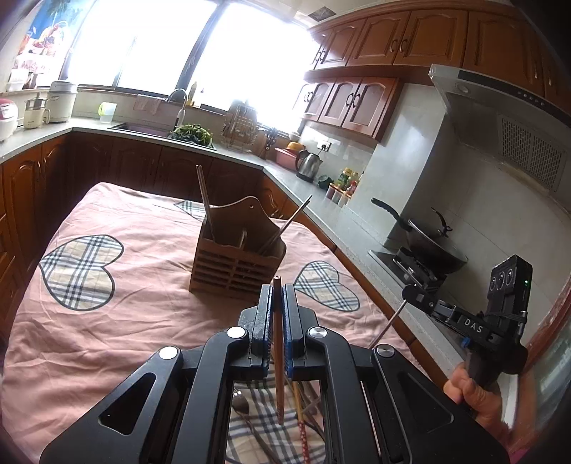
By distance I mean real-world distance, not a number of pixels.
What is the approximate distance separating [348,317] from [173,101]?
192.2 cm

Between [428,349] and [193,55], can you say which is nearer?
[428,349]

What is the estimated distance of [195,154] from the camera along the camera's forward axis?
1.293 metres

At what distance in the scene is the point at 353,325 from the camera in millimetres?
457

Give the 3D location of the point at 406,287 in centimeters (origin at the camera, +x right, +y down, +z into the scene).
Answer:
(14.8, 5.9, 21.1)

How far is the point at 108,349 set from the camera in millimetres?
200

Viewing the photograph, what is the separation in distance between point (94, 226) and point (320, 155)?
1.832 m

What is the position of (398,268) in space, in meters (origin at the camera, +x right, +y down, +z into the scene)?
(0.478, 0.133, 0.750)

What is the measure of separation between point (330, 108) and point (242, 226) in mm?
1404

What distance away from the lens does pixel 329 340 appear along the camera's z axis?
72 mm

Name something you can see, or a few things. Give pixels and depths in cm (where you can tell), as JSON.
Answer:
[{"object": "wok", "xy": [431, 243], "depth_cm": 62.7}, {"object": "kettle", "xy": [309, 166], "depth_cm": 165.3}, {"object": "wooden utensil holder", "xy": [236, 257], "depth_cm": 36.1}, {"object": "spoon", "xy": [240, 403], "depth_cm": 22.3}, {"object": "brown chopstick", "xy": [278, 375]}, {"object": "pink tablecloth", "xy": [106, 339], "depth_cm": 21.3}]

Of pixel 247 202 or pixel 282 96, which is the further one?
pixel 282 96

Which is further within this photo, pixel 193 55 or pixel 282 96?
pixel 282 96

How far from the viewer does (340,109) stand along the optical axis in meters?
1.277

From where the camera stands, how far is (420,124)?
80.7 cm

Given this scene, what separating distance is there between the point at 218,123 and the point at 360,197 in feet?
4.417

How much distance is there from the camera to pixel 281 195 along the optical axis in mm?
1248

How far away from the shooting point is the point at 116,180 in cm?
116.0
